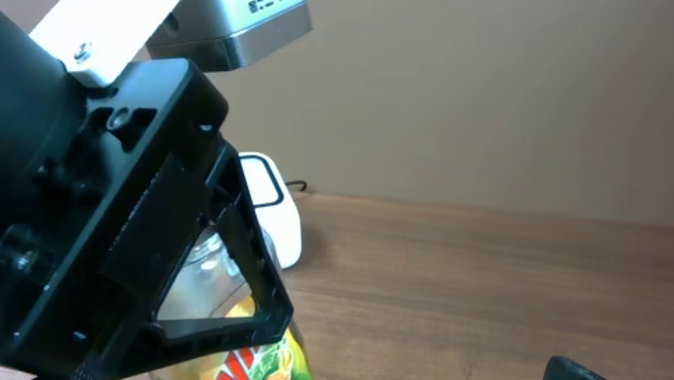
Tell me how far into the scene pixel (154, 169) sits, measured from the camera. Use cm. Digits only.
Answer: 8.6
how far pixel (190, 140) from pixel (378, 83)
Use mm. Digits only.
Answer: 502
